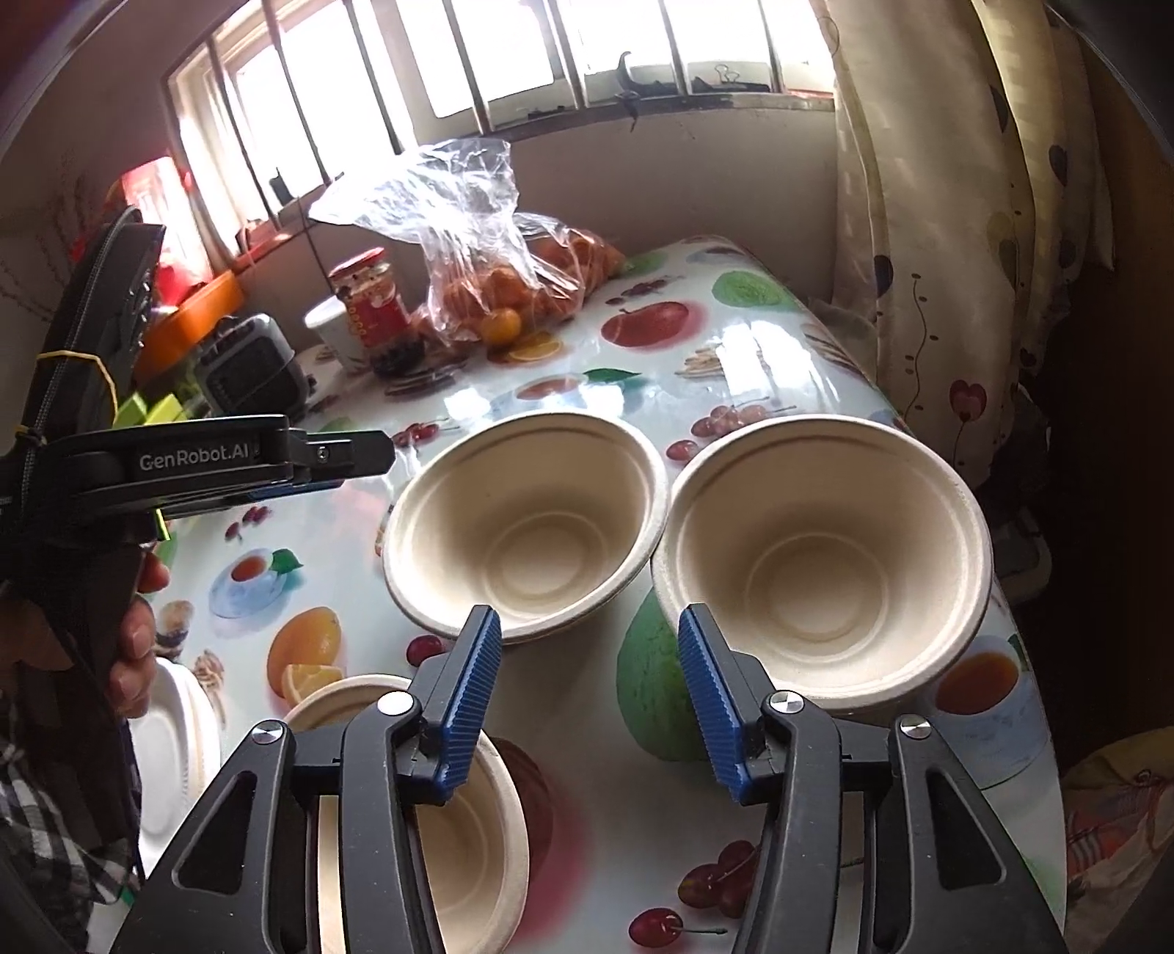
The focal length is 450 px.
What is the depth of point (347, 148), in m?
0.48
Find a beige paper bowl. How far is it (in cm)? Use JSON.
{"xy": [833, 544], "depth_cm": 18.6}
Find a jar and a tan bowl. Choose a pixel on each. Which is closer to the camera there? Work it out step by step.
Jar: pixel (365, 286), depth: about 37.4 cm
Tan bowl: pixel (536, 518), depth: about 24.7 cm
Comparison: 24.7 < 37.4
Closer to the camera: tan bowl
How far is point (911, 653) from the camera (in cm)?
11.6
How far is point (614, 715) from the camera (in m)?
0.17
